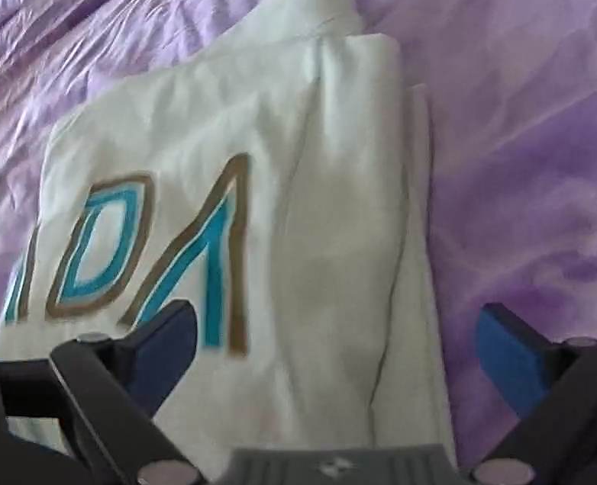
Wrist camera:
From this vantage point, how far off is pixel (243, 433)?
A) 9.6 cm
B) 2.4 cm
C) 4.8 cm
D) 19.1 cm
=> D
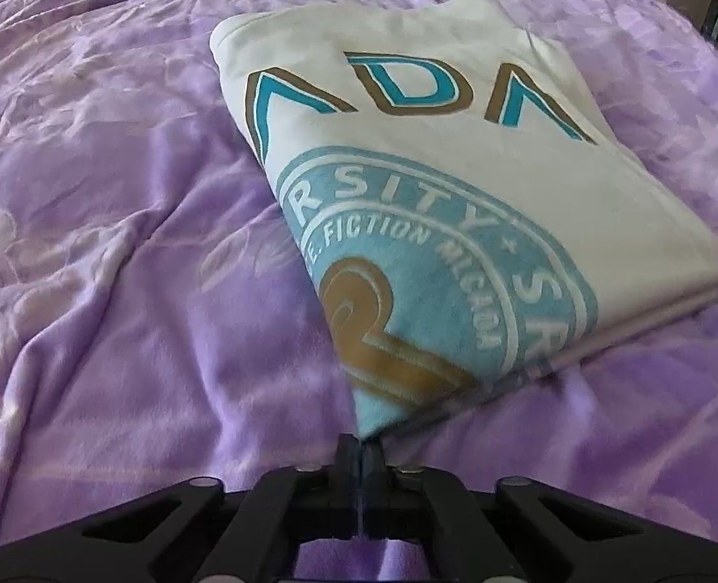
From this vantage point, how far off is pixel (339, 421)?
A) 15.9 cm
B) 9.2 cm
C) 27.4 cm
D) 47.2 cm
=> A
